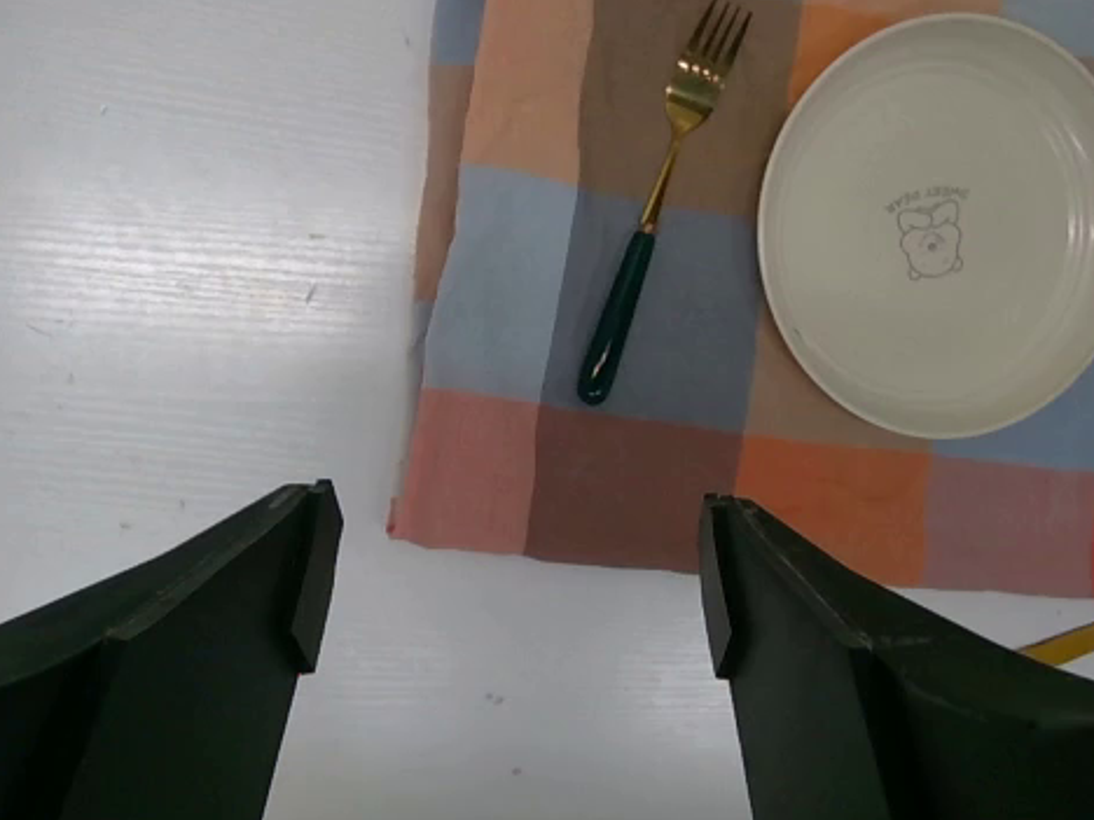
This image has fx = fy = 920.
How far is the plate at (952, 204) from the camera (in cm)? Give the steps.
Actual size ≈ 20.0 cm
Edge pixels: (949, 15), (949, 438)
Apparent size = 438 - 15 = 423 px
Depth = focal length × actual size / apparent size = 920 × 20.0 / 423 = 43.5 cm
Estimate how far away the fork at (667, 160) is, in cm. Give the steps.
Actual size ≈ 19.1 cm
Edge pixels: (579, 395), (727, 4)
Apparent size = √((727 - 579)² + (395 - 4)²) = 418 px
Depth = focal length × actual size / apparent size = 920 × 19.1 / 418 = 42.0 cm
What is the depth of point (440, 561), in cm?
43.7
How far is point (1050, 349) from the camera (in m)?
0.461
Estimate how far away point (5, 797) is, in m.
0.066
